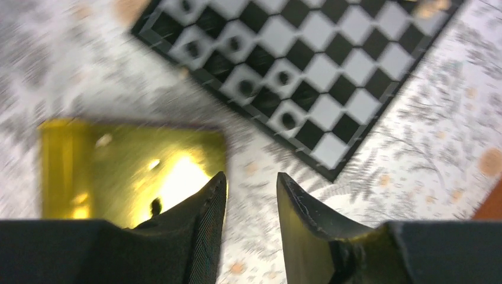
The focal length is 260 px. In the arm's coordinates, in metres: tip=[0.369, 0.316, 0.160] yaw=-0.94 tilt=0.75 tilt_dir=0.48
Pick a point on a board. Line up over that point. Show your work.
Board: at (305, 62)
Where the gripper would land: (235, 142)
Offset right in the image ≈ 0.077 m
Offset up in the image ≈ 0.090 m
Image right, in the arm's axes = (cos(yaw), sin(yaw)) = (cos(-0.94), sin(-0.94)) = (0.590, -0.808)
Image up, in the arm's axes = (-sin(yaw), cos(yaw)) = (0.808, 0.590)
Move = offset right · image right + offset up · image up = 0.077 · (0.590, -0.808) + 0.090 · (0.808, 0.590) = (0.118, -0.009) m
New position = tip + move = (0.369, 0.316) + (0.118, -0.009) = (0.487, 0.307) m
Length of the move = √(0.118² + (-0.009)²) = 0.118 m
Lined up before moving (within 0.02 m)? 0.118 ≥ 0.02, so no
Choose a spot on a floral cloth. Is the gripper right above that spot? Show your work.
Floral cloth: at (421, 174)
Where the gripper would land: (235, 142)
Offset right in the image ≈ 0.251 m
Offset up in the image ≈ -0.048 m
Image right, in the arm's axes = (cos(yaw), sin(yaw)) = (cos(-0.94), sin(-0.94)) = (0.590, -0.808)
Image up, in the arm's axes = (-sin(yaw), cos(yaw)) = (0.808, 0.590)
Move = offset right · image right + offset up · image up = 0.251 · (0.590, -0.808) + (-0.048) · (0.808, 0.590) = (0.109, -0.231) m
New position = tip + move = (0.369, 0.316) + (0.109, -0.231) = (0.478, 0.085) m
Length of the move = √(0.109² + (-0.231)²) = 0.255 m
Lined up (within 0.02 m)? 0.255 ≥ 0.02, so no
